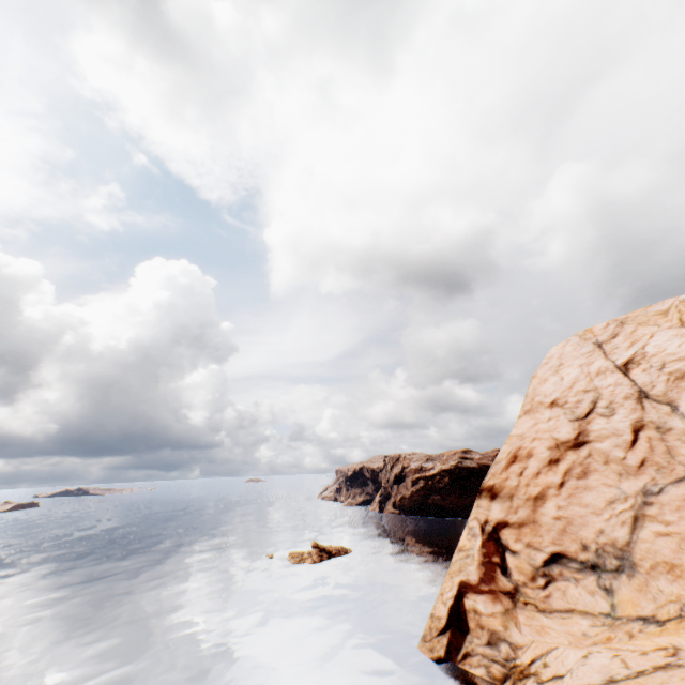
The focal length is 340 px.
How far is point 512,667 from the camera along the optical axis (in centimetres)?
2239

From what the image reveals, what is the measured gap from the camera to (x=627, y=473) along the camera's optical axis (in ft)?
92.0

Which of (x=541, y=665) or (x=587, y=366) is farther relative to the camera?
(x=587, y=366)

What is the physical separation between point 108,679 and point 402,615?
23923mm

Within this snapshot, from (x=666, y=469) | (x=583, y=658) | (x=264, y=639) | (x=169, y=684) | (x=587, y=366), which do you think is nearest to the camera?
(x=583, y=658)

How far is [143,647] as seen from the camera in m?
28.8

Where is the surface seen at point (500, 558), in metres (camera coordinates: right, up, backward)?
(14.75, -20.15, -32.00)

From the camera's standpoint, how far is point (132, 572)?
1964 inches

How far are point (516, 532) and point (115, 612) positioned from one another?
137ft

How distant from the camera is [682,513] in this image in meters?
23.6

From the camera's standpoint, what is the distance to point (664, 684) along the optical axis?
48.3 ft

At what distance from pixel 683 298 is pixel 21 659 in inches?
2466

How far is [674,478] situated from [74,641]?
51.0 m

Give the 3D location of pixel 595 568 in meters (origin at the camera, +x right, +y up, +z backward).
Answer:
(19.71, -17.63, -26.67)

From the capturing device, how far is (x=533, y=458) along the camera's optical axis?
3497 centimetres

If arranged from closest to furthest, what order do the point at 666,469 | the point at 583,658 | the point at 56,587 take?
the point at 583,658 < the point at 666,469 < the point at 56,587

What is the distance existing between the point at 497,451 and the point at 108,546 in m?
84.3

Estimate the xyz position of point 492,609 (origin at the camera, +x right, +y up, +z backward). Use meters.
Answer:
(11.47, -20.37, -26.12)

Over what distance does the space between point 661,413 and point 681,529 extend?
9.13 metres

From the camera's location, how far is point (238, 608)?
3569cm

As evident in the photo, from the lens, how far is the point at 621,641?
71.1 ft

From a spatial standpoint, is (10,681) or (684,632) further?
(10,681)
